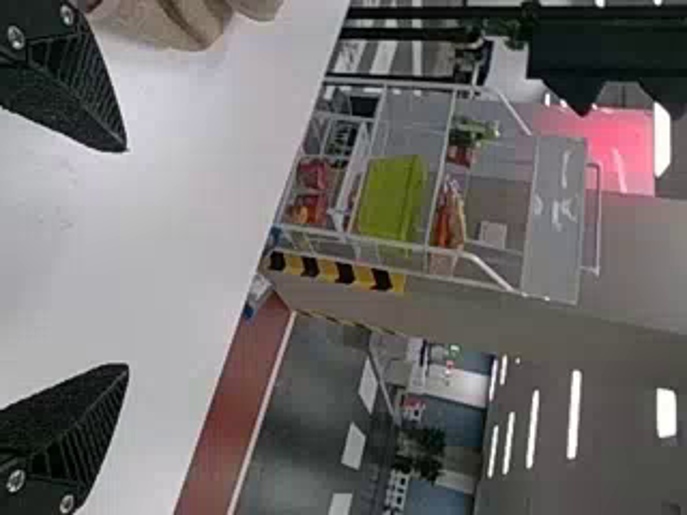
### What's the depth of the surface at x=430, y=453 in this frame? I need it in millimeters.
13396mm

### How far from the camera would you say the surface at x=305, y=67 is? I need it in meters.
0.61m

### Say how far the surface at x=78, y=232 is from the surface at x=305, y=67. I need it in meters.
0.42m

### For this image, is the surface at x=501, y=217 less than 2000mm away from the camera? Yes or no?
no

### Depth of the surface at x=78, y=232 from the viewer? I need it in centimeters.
29cm

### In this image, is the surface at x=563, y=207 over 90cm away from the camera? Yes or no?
yes

